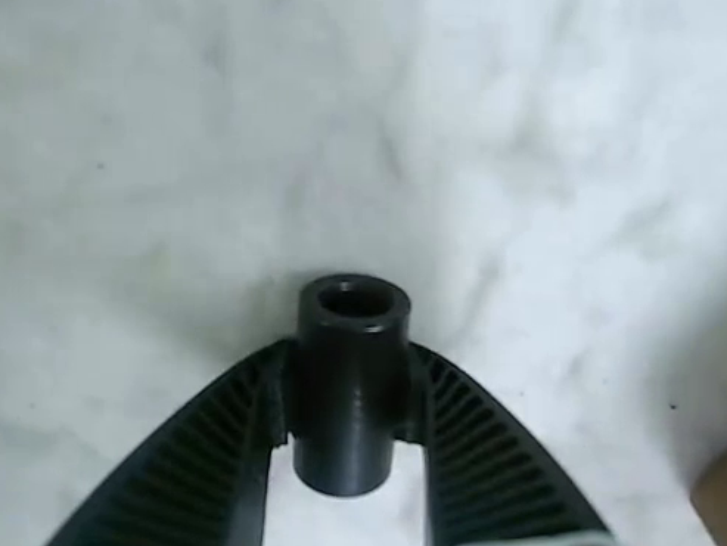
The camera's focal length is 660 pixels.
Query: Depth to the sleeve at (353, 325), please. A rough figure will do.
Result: 12 centimeters
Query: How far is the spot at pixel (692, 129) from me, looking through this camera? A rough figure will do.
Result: 12 centimeters
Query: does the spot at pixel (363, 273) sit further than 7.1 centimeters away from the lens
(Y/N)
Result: Y
